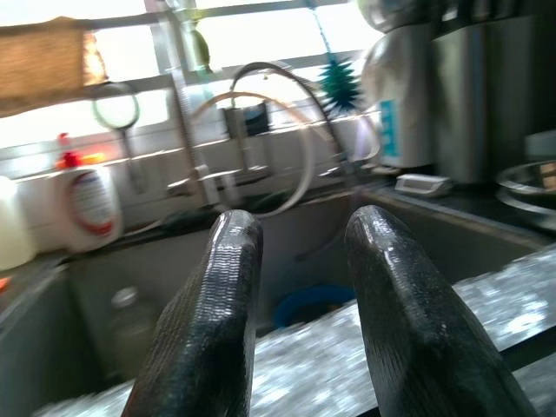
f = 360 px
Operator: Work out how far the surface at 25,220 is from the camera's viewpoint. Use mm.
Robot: 565
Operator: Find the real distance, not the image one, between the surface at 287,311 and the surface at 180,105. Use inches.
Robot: 15.8
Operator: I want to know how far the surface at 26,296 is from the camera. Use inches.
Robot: 16.8
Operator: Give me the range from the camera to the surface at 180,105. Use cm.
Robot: 43.5
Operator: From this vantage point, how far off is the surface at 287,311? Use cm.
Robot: 63.1
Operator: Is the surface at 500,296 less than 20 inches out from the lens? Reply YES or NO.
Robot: YES
